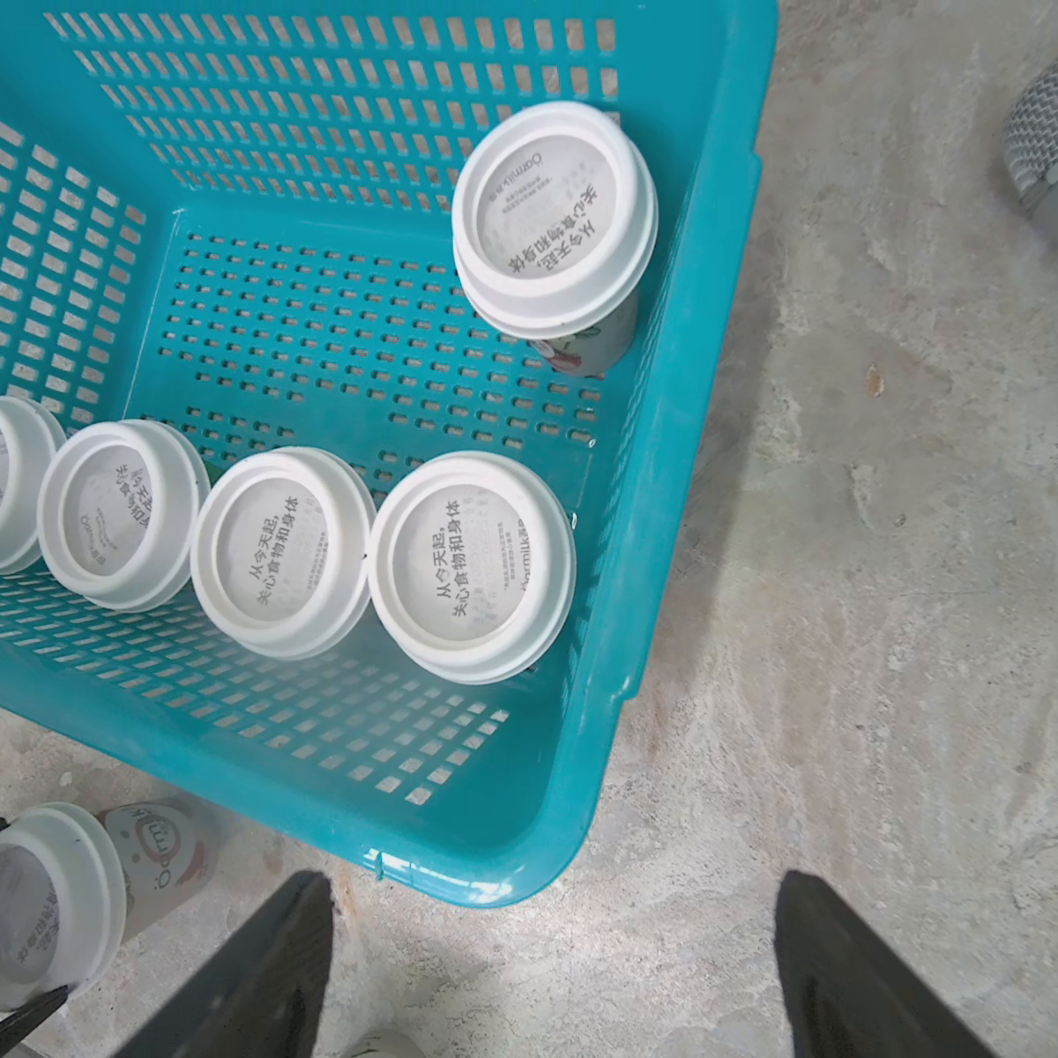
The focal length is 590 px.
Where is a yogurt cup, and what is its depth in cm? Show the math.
Location: (557, 211)
Endpoints: (451, 211), (651, 255)
Span in the image = √((651 − 451)² + (255 − 211)²) = 205 px
True span ≈ 7.0 cm
Depth = focal length × true span / span in the image = 590 × 7.0 / 205 = 20.1 cm
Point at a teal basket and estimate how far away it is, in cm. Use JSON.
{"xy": [146, 226], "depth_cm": 33.3}
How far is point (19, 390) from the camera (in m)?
0.300
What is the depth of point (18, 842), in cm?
23.7
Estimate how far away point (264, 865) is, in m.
0.295
